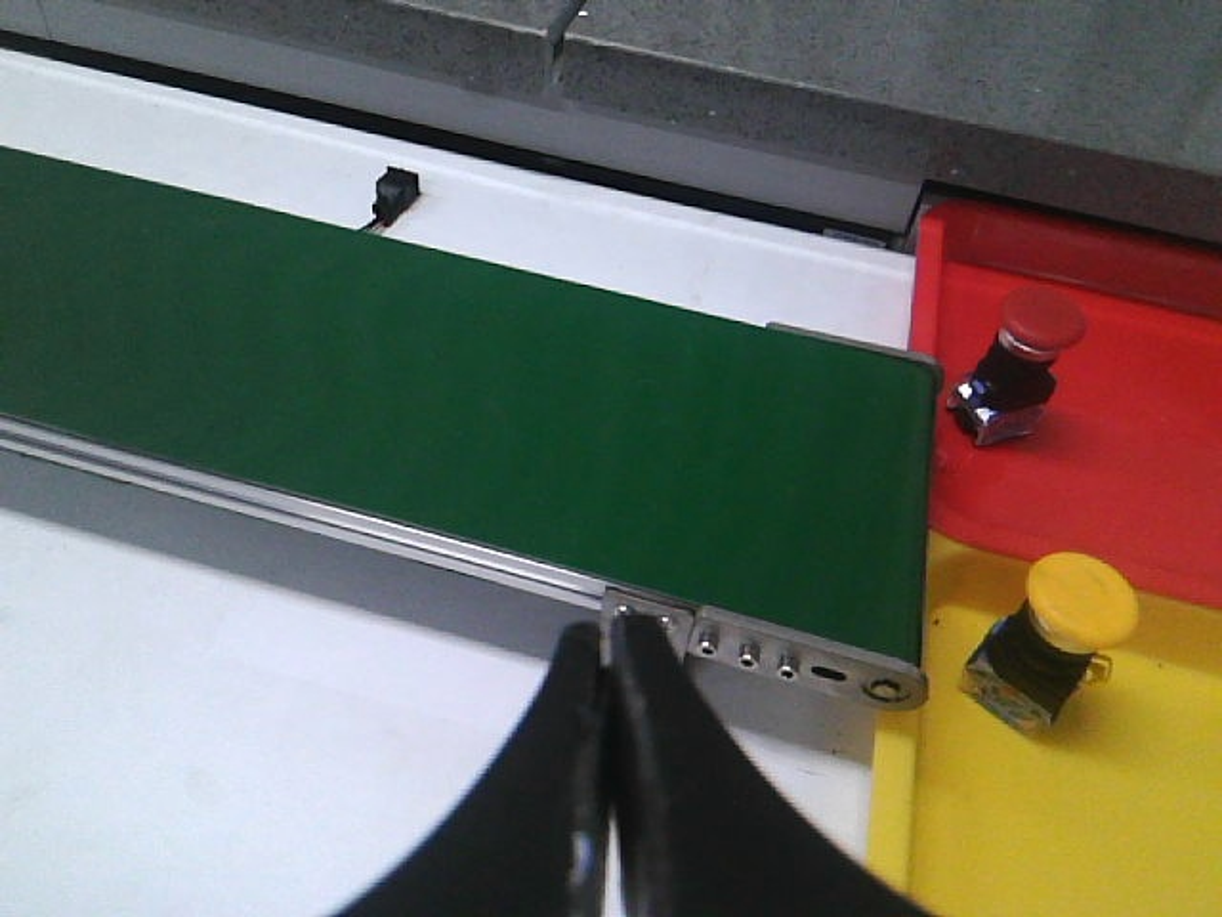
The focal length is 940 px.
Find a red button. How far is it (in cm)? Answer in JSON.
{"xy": [1041, 316], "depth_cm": 42.8}
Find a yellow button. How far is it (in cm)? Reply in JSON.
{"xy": [1083, 602], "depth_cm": 33.2}
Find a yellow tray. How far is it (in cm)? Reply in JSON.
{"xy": [1093, 816], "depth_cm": 35.9}
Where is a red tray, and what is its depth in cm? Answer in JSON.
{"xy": [1114, 482], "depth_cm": 46.9}
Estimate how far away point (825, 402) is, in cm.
39.6
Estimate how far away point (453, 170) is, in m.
0.598
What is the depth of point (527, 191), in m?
0.589
